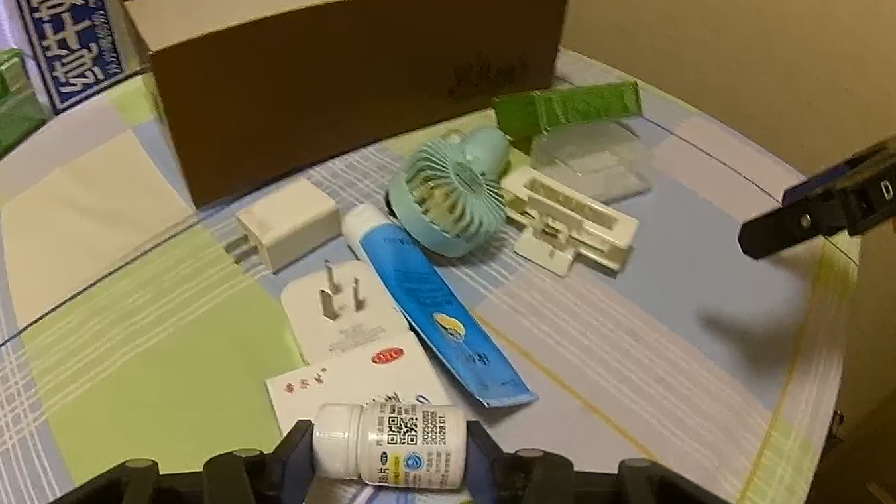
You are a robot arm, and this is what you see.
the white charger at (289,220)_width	5 centimetres.
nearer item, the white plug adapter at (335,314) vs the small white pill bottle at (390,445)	The small white pill bottle.
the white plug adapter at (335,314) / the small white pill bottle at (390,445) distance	9 centimetres.
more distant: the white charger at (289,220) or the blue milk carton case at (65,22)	The blue milk carton case.
